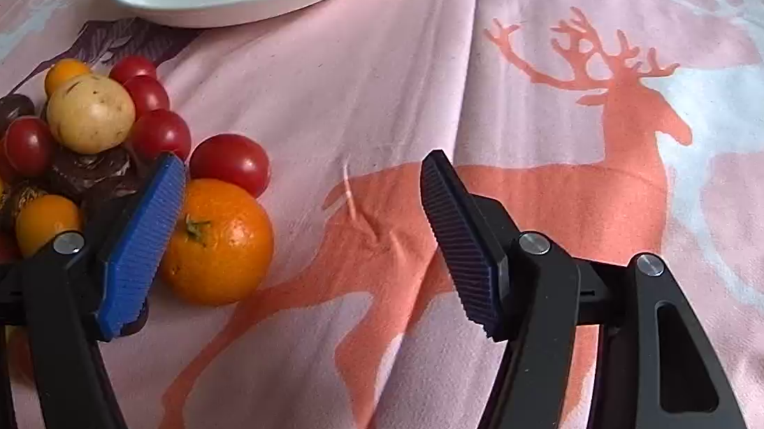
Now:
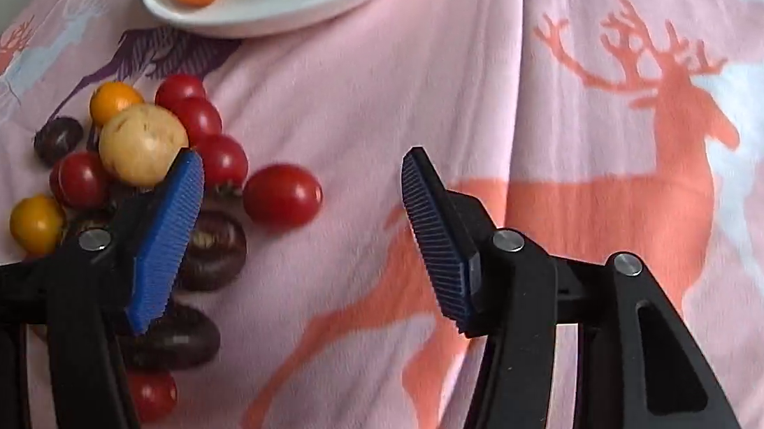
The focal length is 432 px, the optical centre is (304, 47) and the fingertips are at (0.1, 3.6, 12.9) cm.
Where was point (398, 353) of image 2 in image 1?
[331, 332]
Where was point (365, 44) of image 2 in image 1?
[317, 39]
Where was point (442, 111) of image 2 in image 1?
[387, 100]
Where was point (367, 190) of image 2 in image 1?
[307, 171]
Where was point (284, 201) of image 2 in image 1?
[230, 171]
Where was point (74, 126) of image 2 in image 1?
[27, 103]
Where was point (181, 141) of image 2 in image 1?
[128, 111]
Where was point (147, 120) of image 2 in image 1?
[97, 87]
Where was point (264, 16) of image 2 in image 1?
[222, 3]
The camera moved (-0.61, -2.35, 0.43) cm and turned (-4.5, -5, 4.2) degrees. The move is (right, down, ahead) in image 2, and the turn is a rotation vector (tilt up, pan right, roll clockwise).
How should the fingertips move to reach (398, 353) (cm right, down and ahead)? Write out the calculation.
Same point in image 1: (331, 332)
Lens distortion: too large to triangulate
Depth by eye ≈ 11.6 cm
Right of the camera ≈ 3.2 cm
Down from the camera ≈ 10.3 cm
From the fingertips = (right, down, depth) − fingertips = (3.2, 10.3, 11.6) − (0.1, 3.6, 12.9) = (3.1, 6.7, -1.3) cm
Between the fingers? no
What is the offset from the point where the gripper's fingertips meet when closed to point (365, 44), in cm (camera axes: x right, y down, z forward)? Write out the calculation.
Same point in image 1: (317, 39)
Lens distortion: small
With the camera's turn undone = (317, 39) rotated by (4.5, 5, -4.2) degrees = (353, 2)
Disparity in y = 2 − 44 = -42 px
Pixels from centre = 2 − 47 = -45 px
Depth = (focal length × move down − pixels from centre × move ahead) ÷ disparity = (432 × (-2.35) − (-45) × 0.43) ÷ (-42) = (-1015.2 − (-19.35)) ÷ (-42) = -995.85 ÷ (-42) = 23.7 cm
Right of the camera = (x − centre x) × depth ÷ focal length = (365 − 304) × 23.7 ÷ 432 = 3.3 cm
Down from the camera = (y − centre y) × depth ÷ focal length = (44 − 47) × 23.7 ÷ 432 = -0.2 cm
From the fingertips = (right, down, depth) − fingertips = (3.3, -0.2, 23.7) − (0.1, 3.6, 12.9) = (3.2, -3.8, 10.8) cm
Between the fingers? no
